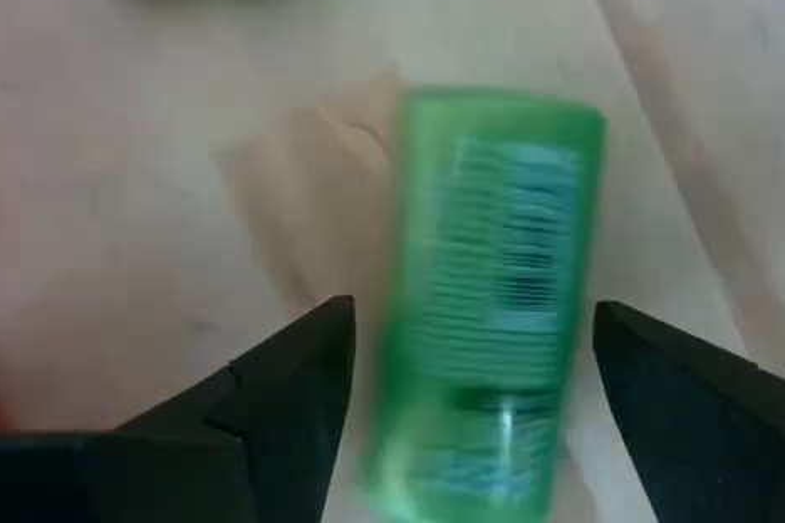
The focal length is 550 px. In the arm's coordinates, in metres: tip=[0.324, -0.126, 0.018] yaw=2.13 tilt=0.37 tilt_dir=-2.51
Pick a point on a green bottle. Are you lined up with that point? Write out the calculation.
Green bottle: pixel (499, 170)
Where the gripper would land: (477, 321)
Offset right in the image ≈ 0.003 m
Offset up in the image ≈ 0.030 m
Image right, in the arm's axes = (cos(yaw), sin(yaw)) = (cos(2.13), sin(2.13)) = (-0.531, 0.848)
Image up, in the arm's axes = (-sin(yaw), cos(yaw)) = (-0.848, -0.531)
Move = offset right × image right + offset up × image up = 0.003 × (-0.531, 0.848) + 0.030 × (-0.848, -0.531) = (-0.027, -0.013) m
Goal = tip + move = (0.324, -0.126) + (-0.027, -0.013) = (0.297, -0.139) m
Distance to move = √((-0.027)² + (-0.013)²) = 0.030 m
Lined up (within 0.02 m)? 0.030 ≥ 0.02, so no
